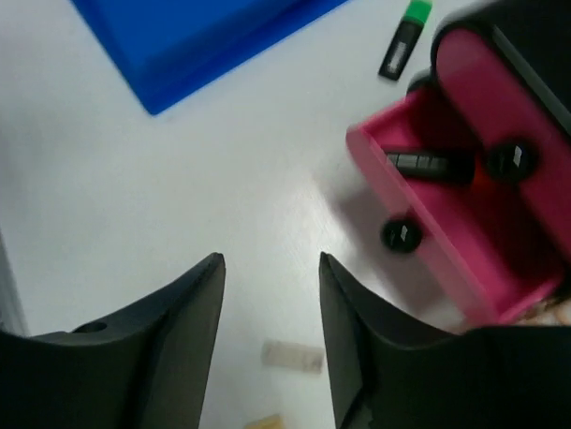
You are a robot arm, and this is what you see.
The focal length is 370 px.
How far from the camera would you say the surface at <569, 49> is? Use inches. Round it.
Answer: It's roughly 8 inches from the lens.
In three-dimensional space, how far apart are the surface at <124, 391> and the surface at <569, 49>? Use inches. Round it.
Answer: I get 10 inches.
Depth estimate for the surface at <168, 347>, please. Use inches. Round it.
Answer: Its depth is about 3 inches.
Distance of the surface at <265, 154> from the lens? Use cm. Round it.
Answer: Estimated at 39 centimeters.
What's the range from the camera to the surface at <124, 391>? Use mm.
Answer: The camera is 60 millimeters from the surface at <124, 391>.
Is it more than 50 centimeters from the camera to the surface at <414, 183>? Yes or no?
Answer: no
